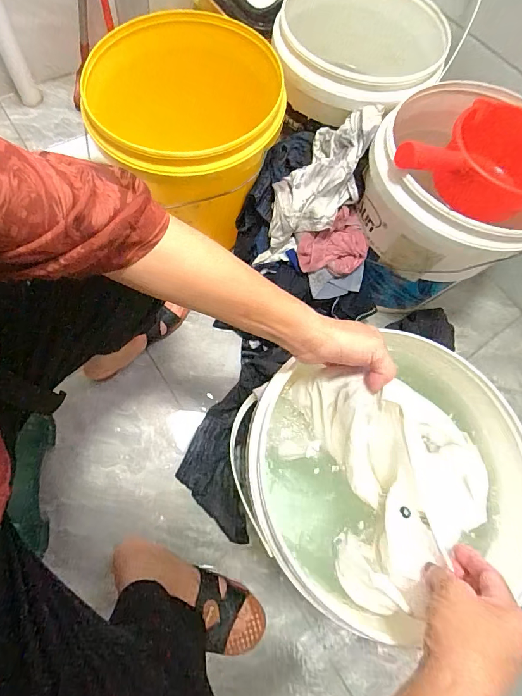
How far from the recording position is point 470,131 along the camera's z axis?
60.7 cm

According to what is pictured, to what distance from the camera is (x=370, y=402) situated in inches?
16.00

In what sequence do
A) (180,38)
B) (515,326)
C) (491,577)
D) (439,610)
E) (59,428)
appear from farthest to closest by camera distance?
1. (515,326)
2. (59,428)
3. (180,38)
4. (491,577)
5. (439,610)

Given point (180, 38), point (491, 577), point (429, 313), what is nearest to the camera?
point (491, 577)

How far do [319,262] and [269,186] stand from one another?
161 millimetres

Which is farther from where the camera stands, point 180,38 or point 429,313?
point 429,313

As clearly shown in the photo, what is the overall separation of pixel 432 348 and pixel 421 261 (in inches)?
8.29

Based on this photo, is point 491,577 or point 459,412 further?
point 459,412

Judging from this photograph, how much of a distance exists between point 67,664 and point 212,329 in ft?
1.73

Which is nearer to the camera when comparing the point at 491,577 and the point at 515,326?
the point at 491,577

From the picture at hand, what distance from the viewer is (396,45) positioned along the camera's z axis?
28.39 inches

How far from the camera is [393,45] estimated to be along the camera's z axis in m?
0.72

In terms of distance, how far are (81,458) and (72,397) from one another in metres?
0.11

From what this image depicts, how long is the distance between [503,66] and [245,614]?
3.184 ft

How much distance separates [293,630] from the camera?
0.66 metres

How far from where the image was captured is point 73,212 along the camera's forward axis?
0.767 feet

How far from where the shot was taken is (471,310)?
0.87 m

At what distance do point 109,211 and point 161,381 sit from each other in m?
0.51

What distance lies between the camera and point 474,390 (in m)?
0.48

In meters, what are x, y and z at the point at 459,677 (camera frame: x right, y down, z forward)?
(0.126, 0.208, 0.301)

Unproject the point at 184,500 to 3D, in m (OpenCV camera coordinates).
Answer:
(-0.135, 0.247, 0.684)

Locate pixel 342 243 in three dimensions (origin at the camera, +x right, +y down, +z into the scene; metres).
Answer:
(0.139, -0.188, 0.655)

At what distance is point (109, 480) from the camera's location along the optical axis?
0.68m
